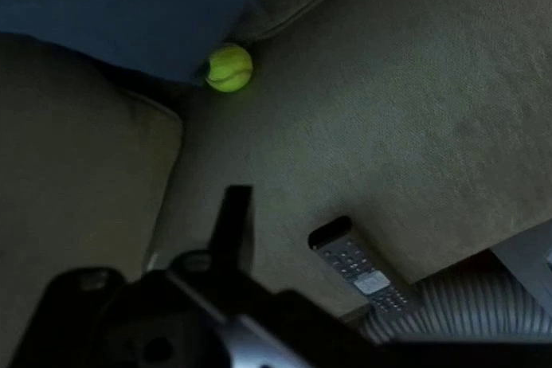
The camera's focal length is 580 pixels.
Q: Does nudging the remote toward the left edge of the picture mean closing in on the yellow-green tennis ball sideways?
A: yes
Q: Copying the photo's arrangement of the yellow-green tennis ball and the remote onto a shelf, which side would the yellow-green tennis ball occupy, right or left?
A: left
